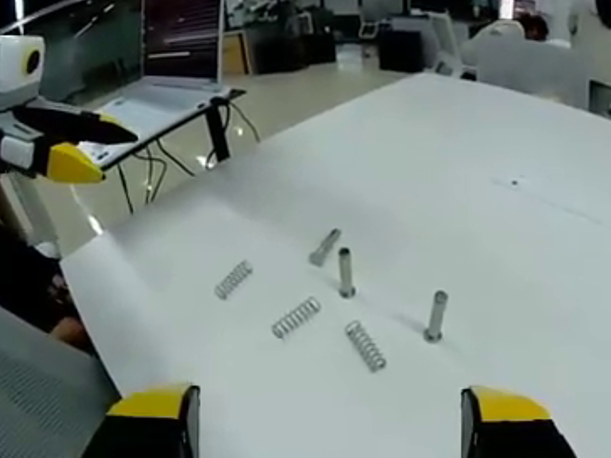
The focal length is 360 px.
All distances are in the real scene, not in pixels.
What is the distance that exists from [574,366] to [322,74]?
4.765 meters

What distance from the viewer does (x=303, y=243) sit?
0.447m

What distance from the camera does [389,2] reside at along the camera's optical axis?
458.3cm

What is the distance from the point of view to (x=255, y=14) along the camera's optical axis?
15.564 feet

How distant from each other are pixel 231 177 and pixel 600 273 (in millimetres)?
593

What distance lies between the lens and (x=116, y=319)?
37.9 cm

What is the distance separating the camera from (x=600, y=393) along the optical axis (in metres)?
0.214

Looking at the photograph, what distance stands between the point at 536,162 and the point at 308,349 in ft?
1.741

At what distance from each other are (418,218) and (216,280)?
27.1cm

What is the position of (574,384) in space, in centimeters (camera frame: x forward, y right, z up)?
(23.1, 24.2, -14.0)

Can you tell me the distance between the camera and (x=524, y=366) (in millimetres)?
262

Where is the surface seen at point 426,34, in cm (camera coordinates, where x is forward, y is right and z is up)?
(382.6, 149.3, 246.3)

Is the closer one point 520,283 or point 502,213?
point 520,283

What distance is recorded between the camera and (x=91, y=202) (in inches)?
94.40

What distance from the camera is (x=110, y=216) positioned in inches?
85.92

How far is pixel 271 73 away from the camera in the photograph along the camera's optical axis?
4.859 meters

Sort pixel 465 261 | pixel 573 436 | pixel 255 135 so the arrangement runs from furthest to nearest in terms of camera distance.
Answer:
pixel 255 135, pixel 465 261, pixel 573 436

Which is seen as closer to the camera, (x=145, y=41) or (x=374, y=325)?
(x=374, y=325)

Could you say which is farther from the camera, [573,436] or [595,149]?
[595,149]

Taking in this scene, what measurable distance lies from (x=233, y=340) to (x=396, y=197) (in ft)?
1.003

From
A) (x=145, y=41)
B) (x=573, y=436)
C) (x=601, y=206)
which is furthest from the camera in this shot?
(x=145, y=41)

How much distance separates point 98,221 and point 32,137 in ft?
7.501

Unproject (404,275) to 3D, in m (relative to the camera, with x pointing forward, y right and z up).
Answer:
(0.380, 0.109, -0.051)
